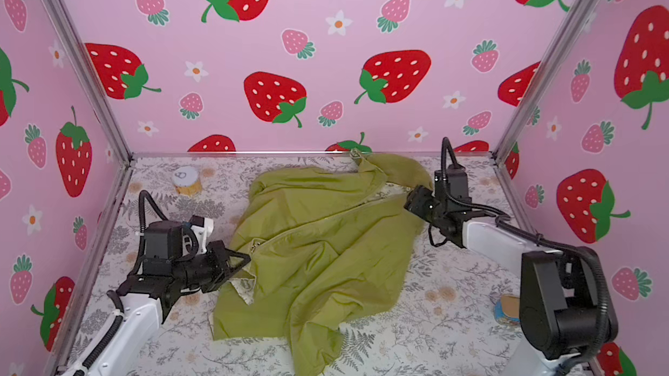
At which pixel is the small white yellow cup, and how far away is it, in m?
(186, 181), 1.106 m
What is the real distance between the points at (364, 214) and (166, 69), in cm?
65.5
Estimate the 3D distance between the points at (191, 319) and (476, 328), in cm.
65.3
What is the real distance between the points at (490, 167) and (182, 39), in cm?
97.0
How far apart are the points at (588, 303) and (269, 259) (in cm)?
56.8
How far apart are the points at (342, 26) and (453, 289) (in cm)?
69.7
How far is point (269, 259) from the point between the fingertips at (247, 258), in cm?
6.4
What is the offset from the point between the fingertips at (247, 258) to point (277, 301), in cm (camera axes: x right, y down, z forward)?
5.8, 11.3, 7.4
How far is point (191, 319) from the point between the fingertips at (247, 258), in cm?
22.4
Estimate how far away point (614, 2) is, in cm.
84.6
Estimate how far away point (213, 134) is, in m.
1.223
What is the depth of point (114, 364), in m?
0.474
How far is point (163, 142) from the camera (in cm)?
124.1
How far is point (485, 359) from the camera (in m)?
0.851
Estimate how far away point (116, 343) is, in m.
0.500
